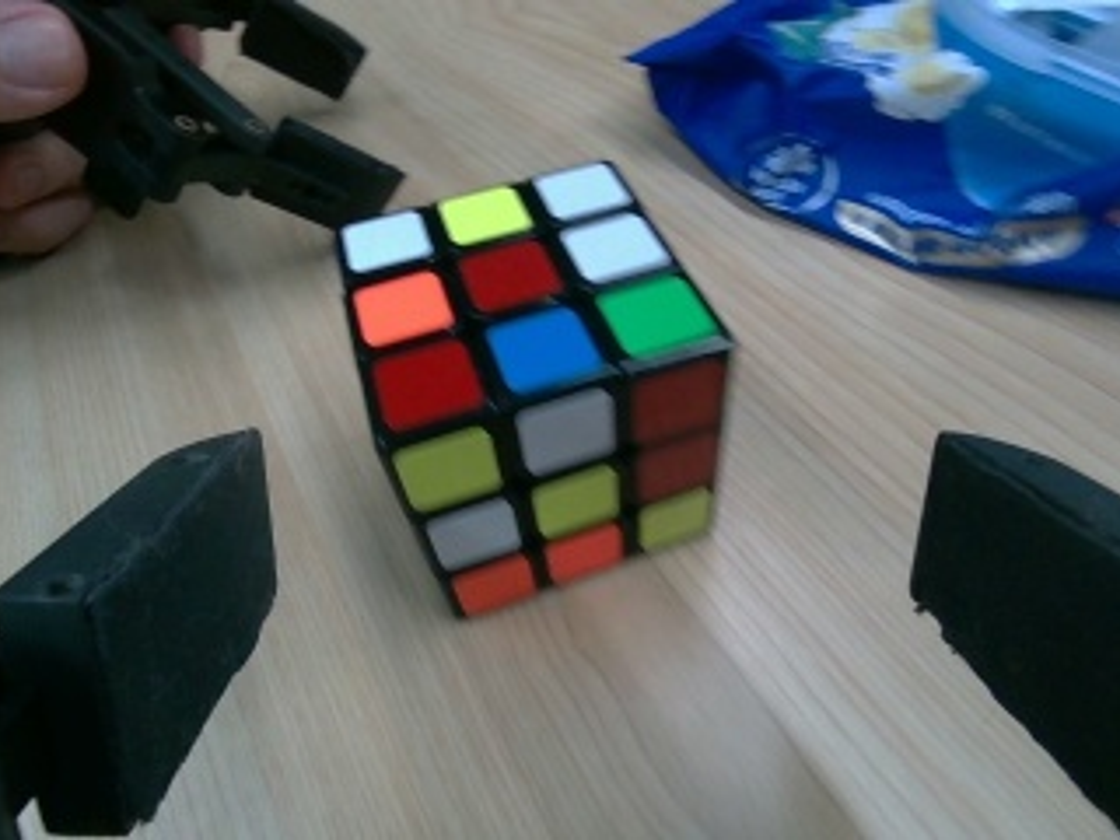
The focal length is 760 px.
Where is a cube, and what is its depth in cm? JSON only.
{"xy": [533, 376], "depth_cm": 11.7}
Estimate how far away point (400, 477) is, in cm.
11.7
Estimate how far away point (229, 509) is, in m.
0.08
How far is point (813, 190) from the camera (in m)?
0.21
